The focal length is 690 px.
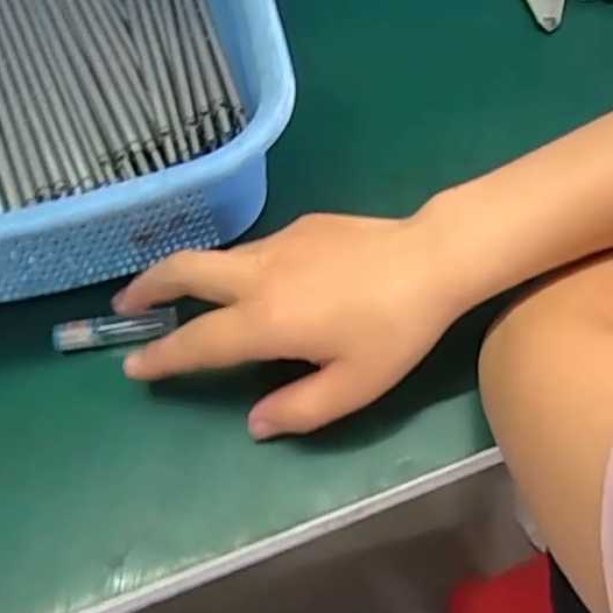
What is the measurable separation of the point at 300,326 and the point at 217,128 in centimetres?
11.3

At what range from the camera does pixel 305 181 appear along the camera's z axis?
0.605 metres

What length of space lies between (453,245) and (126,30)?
10.68 inches

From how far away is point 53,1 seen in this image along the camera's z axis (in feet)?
1.421

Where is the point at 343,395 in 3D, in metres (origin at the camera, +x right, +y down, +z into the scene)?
(0.016, 0.034, 0.293)

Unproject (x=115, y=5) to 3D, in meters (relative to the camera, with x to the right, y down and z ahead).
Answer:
(-0.127, -0.202, 0.442)

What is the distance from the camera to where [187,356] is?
11.80 inches

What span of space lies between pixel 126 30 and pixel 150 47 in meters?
0.033

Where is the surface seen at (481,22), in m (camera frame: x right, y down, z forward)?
(0.132, -0.213, 0.484)

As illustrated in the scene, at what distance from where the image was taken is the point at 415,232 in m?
0.282

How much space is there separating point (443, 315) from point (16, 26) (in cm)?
33.6

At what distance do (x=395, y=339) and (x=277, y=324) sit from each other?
4.8 centimetres

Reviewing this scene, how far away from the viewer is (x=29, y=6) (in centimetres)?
43.4

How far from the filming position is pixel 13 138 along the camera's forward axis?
1.267 ft

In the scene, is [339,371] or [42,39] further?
[42,39]

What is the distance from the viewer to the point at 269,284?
0.289 metres

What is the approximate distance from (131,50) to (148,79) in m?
0.037

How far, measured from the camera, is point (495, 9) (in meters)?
0.478

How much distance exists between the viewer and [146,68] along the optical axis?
39.0 cm
